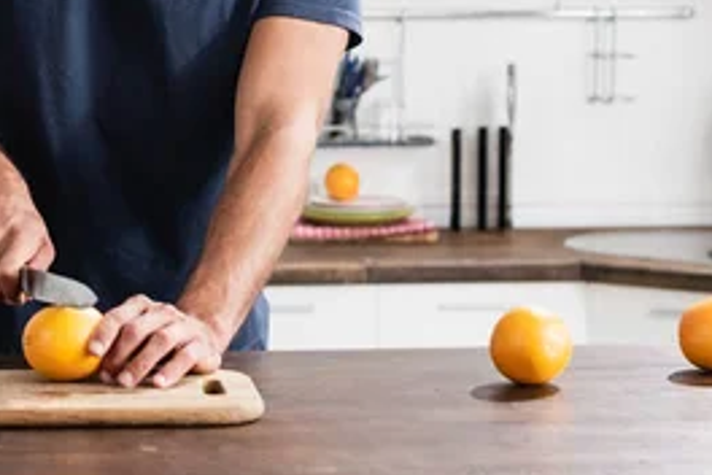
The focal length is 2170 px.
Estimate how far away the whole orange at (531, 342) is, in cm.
243.8
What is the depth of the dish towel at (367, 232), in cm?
481.2
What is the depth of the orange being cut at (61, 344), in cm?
231.1
